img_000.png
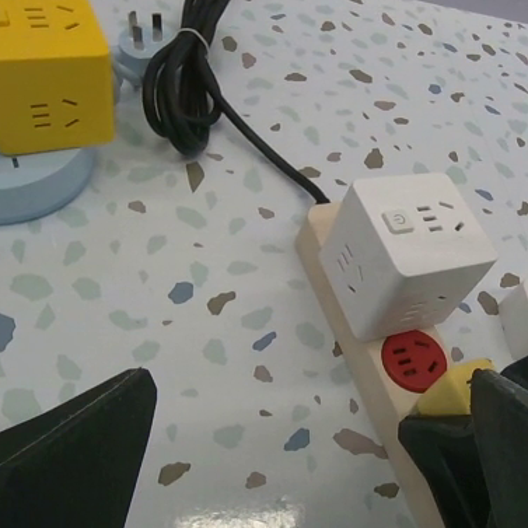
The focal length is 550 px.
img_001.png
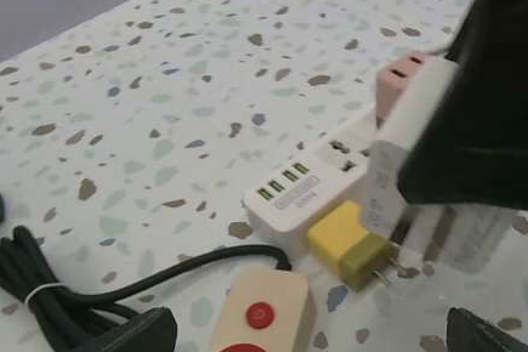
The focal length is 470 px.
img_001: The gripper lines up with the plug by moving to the right.
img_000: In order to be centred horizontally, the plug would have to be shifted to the right.
